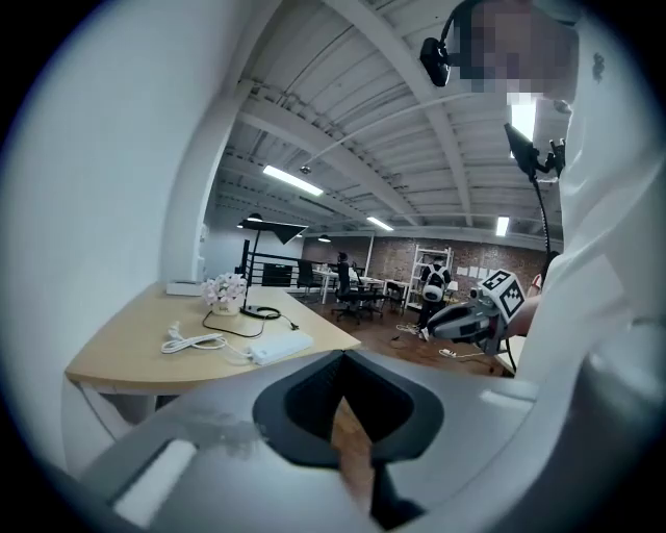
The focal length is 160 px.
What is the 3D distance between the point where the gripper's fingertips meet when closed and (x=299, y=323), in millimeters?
696

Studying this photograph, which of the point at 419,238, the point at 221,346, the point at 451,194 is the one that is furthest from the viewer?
the point at 419,238

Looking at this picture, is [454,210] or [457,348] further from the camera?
[454,210]

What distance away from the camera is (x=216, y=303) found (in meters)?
0.612

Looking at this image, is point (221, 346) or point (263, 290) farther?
point (263, 290)

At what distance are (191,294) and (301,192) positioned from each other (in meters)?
3.862

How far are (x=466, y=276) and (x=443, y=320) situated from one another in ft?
14.978

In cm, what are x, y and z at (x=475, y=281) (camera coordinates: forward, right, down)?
(334.1, 364.8, 32.6)

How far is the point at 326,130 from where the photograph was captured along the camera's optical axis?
1872 mm

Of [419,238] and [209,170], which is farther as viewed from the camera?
[419,238]

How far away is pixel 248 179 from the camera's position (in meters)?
3.634

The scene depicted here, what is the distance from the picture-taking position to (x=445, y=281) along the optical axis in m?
2.227

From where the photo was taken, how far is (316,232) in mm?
5556

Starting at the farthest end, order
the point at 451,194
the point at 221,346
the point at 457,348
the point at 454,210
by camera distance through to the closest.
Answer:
the point at 454,210
the point at 451,194
the point at 457,348
the point at 221,346

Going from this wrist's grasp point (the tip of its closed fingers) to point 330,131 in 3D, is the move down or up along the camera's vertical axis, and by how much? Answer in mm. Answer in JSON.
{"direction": "up", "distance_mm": 2081}

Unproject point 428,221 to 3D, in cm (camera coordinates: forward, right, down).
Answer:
(416.7, 272.6, -141.9)

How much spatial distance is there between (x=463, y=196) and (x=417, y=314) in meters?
2.969

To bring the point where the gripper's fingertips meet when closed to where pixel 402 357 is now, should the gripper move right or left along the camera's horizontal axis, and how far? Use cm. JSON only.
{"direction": "right", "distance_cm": 83.1}

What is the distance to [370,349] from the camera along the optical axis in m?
1.899

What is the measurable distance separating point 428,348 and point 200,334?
2646mm

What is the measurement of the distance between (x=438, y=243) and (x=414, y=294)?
1.624 m

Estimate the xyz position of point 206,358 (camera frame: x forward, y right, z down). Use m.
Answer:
(0.341, -0.371, 0.258)

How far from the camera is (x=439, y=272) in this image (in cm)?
227.8

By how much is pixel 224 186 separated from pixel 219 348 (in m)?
5.413

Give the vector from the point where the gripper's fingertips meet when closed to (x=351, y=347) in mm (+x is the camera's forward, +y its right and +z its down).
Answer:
(495, 55, 267)

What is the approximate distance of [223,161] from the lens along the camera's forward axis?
267.6 centimetres

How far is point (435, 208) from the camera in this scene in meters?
3.408
